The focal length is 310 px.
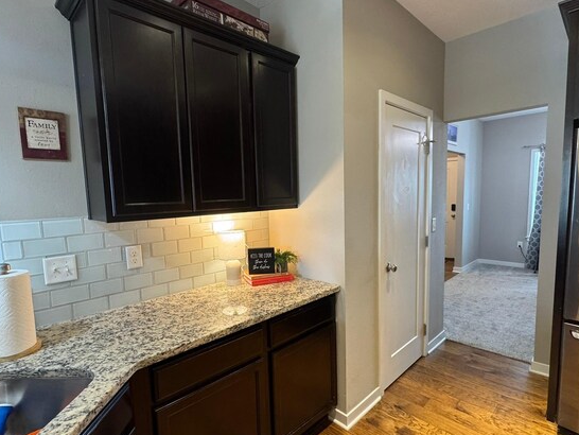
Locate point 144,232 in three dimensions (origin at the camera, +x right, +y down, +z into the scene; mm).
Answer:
(-795, 87, 1723)

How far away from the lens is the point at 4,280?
3.64 feet

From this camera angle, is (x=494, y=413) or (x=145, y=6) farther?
(x=494, y=413)

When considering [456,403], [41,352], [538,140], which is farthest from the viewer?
[538,140]

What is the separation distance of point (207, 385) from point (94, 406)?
521 mm

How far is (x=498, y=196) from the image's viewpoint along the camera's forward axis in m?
6.06

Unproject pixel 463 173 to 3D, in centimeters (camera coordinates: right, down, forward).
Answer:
(314, -78, 571)

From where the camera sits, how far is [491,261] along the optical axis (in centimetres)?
618

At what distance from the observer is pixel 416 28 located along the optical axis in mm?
2470

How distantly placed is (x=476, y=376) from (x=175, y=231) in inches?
101

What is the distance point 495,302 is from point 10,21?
16.7 feet

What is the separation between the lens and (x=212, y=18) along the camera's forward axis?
65.3 inches

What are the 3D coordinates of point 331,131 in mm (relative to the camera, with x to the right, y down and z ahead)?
(250, -513, 1903)

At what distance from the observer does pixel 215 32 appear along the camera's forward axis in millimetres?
1631

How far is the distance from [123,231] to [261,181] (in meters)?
0.80

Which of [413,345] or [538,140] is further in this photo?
[538,140]

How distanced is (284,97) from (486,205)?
5.77 metres

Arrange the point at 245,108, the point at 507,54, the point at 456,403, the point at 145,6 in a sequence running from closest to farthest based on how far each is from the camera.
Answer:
the point at 145,6
the point at 245,108
the point at 456,403
the point at 507,54

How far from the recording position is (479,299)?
4199 millimetres

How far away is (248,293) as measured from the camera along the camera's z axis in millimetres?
1834

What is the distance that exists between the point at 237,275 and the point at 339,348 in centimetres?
81

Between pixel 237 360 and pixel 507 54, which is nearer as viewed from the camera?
pixel 237 360

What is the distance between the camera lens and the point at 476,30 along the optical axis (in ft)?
8.74
